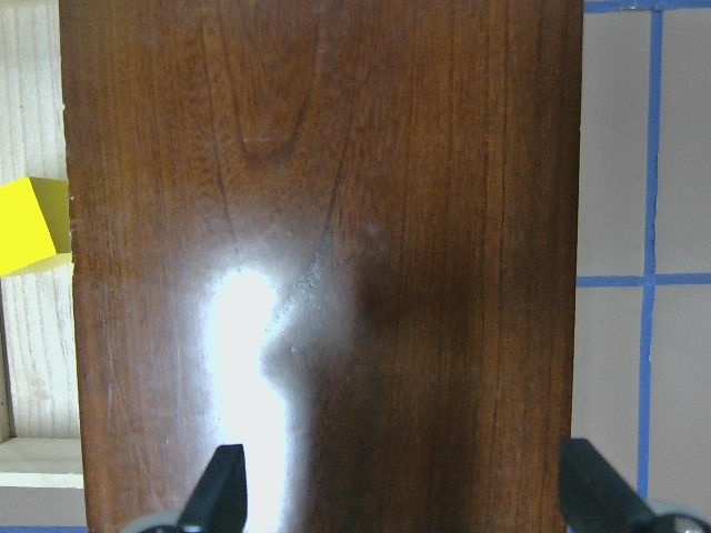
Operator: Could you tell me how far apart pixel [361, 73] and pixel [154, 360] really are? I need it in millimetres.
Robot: Approximately 185 mm.
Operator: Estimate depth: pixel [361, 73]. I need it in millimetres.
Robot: It's roughly 260 mm from the lens.
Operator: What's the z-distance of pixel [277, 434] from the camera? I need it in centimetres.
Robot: I'd say 27.9 cm.
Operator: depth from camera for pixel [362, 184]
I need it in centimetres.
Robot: I'd estimate 26.5 cm.
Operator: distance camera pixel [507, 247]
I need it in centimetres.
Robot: Looks like 26.4 cm.
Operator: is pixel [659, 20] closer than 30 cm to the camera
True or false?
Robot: False
